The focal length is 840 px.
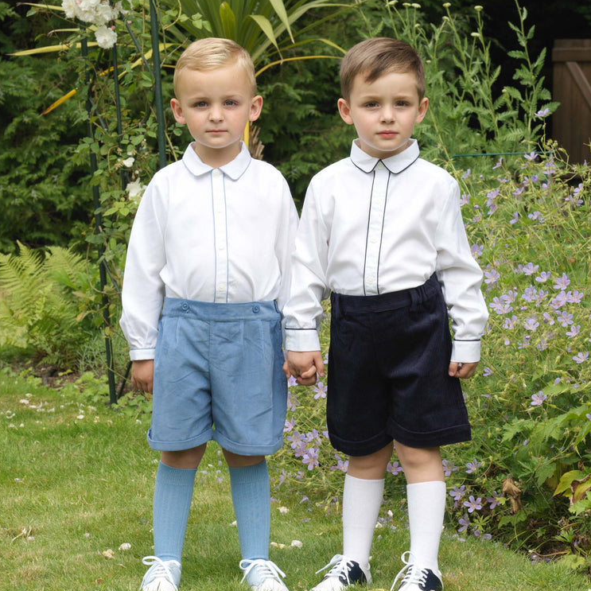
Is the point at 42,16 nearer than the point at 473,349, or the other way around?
the point at 473,349

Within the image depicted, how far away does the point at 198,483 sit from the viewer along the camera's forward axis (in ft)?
11.4

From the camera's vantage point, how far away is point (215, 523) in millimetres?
3021

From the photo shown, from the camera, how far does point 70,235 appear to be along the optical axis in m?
9.12

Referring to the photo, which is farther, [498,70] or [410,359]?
[498,70]

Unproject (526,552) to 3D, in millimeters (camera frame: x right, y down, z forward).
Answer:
(762, 849, 2764)

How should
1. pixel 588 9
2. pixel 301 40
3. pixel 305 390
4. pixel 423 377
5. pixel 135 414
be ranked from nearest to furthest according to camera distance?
pixel 423 377 < pixel 305 390 < pixel 135 414 < pixel 301 40 < pixel 588 9

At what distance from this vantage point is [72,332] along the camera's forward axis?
5691mm

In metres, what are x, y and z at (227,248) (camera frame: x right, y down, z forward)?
(-0.19, -0.13, 2.31)

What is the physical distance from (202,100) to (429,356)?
932mm

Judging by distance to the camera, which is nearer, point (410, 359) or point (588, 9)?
point (410, 359)

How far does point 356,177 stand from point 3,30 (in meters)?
8.41

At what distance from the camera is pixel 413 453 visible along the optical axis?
7.63 ft

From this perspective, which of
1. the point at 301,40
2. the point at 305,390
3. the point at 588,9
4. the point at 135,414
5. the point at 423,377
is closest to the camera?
the point at 423,377

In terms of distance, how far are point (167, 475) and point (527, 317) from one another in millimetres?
1287

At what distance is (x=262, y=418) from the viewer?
7.65 feet

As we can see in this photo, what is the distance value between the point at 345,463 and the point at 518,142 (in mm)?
2824

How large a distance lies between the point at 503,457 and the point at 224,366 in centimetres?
108

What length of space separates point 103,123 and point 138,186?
1.30 feet

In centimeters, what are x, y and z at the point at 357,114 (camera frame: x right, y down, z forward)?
(17, -49, 228)

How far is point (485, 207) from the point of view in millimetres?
4015

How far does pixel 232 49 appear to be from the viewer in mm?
2326

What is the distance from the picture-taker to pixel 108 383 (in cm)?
485
